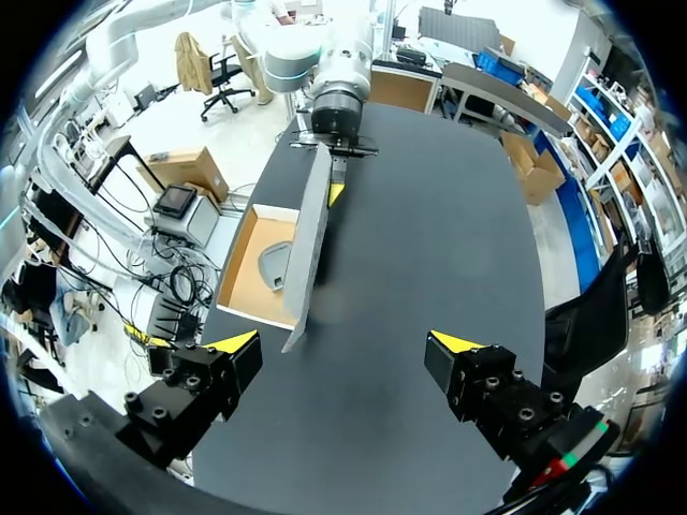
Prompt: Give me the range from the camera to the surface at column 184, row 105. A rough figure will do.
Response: 2089 mm.

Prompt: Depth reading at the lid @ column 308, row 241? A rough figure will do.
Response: 217 mm.

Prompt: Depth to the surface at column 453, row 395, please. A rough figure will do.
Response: 72 mm.

